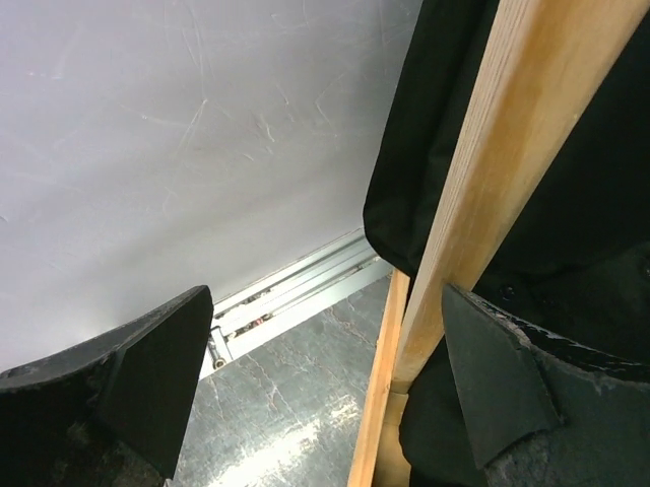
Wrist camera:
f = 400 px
> Point (186, 161) — depth?
[a] 10.6 in
[b] 16.7 in
a
> Distance of point (367, 32) from the lens?
[a] 28.6 in
[b] 17.1 in
[c] 10.2 in
[d] 6.1 in
c
> Which of point (95, 379) or point (342, 425) is the shorter distance from the camera?
[a] point (95, 379)
[b] point (342, 425)
a
> What's the depth to point (280, 464)?
[a] 4.2 in
[b] 2.4 in
[c] 7.5 in
[d] 13.3 in
d
> the depth at point (571, 118)?
[a] 0.8 in
[b] 3.6 in
[c] 1.7 in
[d] 7.4 in
b
> What is the depth value of point (127, 450)?
[a] 0.4 in
[b] 3.4 in
[c] 0.8 in
[d] 1.7 in
b
> Between point (367, 32) and point (186, 161), what's the distance?
[a] 5.8 in
[b] 2.9 in
a
